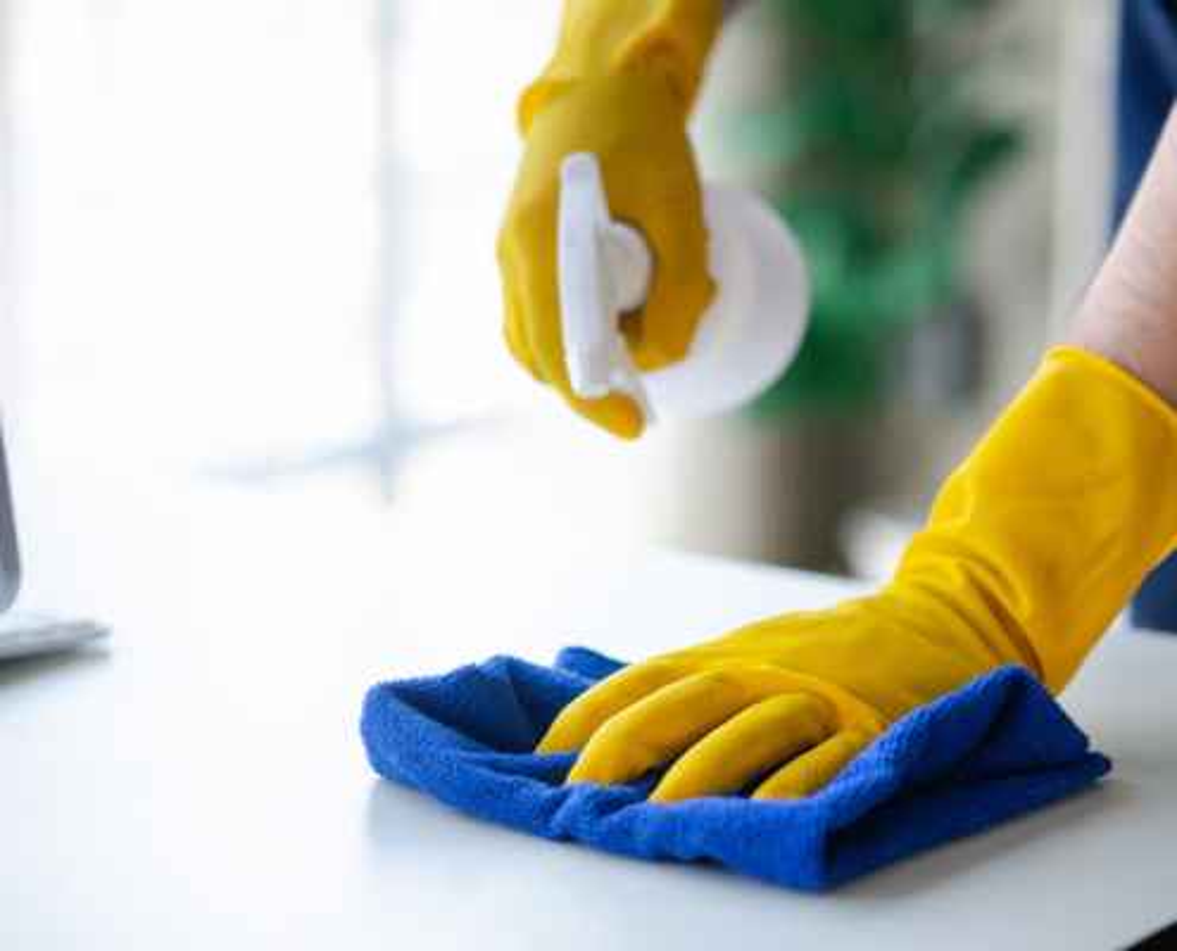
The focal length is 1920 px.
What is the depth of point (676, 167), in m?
1.016
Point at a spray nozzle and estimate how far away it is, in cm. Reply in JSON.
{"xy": [598, 284], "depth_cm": 84.0}
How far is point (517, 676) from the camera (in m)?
0.758
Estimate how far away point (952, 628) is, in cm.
77.1
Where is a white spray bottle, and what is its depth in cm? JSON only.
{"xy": [724, 329], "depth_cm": 99.7}
